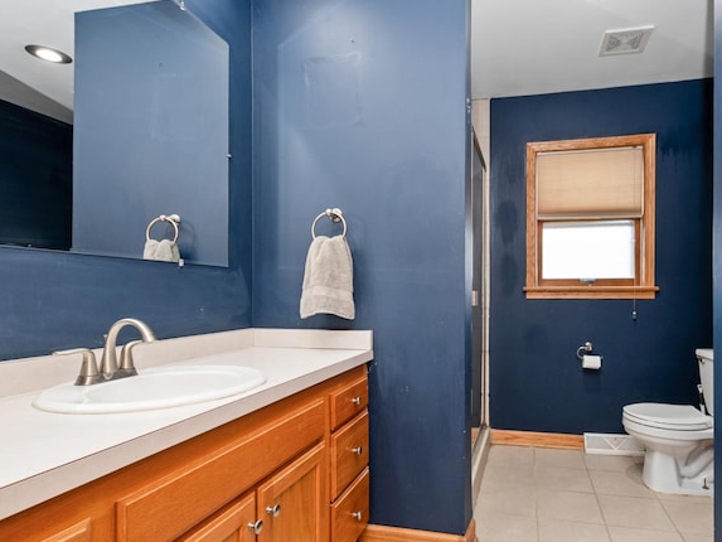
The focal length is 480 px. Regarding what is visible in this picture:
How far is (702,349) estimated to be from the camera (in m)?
2.91

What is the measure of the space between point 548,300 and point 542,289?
9cm

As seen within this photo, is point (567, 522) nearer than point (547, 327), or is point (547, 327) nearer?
point (567, 522)

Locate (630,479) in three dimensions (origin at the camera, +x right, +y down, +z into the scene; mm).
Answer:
(1519, 1174, 2667)

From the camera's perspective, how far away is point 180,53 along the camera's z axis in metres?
1.79

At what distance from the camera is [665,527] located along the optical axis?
211cm

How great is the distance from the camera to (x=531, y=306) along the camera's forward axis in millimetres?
3306

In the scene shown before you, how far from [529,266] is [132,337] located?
260 centimetres

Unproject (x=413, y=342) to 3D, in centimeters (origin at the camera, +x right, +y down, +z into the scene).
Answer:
(21, 28, 192)

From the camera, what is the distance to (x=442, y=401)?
6.17 feet

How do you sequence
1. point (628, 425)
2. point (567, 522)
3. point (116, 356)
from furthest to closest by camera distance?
1. point (628, 425)
2. point (567, 522)
3. point (116, 356)

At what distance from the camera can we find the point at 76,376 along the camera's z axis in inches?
50.0

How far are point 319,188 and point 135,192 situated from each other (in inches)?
29.0

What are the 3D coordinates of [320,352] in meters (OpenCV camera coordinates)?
(-0.16, 0.32, 1.91)

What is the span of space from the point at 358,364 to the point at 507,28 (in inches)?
76.1

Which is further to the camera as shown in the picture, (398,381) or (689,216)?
(689,216)

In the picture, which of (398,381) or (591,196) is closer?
(398,381)

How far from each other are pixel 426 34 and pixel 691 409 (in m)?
2.57

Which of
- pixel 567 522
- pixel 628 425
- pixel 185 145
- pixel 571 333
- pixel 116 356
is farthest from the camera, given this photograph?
pixel 571 333

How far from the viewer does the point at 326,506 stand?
153cm

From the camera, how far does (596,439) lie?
3.14 meters

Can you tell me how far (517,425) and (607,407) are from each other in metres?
0.60

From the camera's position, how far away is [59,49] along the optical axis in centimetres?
130
